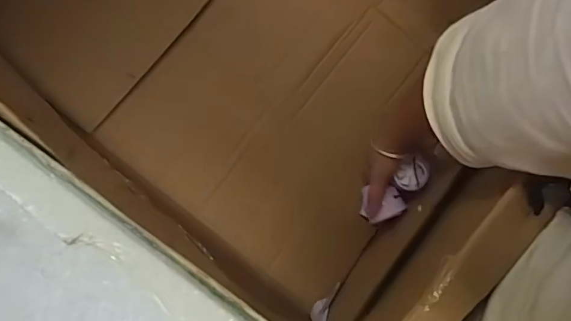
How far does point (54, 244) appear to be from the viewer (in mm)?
178

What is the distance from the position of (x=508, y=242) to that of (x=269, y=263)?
372mm

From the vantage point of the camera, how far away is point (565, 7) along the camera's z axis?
223mm

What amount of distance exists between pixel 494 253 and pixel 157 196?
43.7 centimetres

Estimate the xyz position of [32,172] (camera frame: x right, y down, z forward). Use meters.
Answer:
(-0.111, 0.005, 0.191)

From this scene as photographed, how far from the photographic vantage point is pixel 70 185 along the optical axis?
19.2 centimetres

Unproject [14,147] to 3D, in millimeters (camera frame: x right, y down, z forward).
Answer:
(-122, -6, 196)

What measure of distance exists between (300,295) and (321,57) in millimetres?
363

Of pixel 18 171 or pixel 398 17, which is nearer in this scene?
pixel 18 171

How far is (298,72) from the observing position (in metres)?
0.707

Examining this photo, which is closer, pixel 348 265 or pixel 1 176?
pixel 1 176

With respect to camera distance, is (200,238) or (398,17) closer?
(200,238)

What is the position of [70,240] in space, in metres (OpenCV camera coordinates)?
(-0.088, 0.033, 0.179)

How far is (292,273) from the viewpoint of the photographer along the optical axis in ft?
2.193

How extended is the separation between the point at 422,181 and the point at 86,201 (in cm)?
48.7

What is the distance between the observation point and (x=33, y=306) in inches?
6.64

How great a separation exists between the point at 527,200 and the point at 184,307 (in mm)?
283

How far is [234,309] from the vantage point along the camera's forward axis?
0.595 ft

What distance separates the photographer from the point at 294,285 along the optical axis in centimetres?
66.7

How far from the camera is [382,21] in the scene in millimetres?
725

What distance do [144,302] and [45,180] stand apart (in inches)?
2.78

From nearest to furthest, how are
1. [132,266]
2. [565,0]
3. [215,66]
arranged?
[132,266] → [565,0] → [215,66]

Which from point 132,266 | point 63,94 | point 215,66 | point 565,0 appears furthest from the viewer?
point 215,66
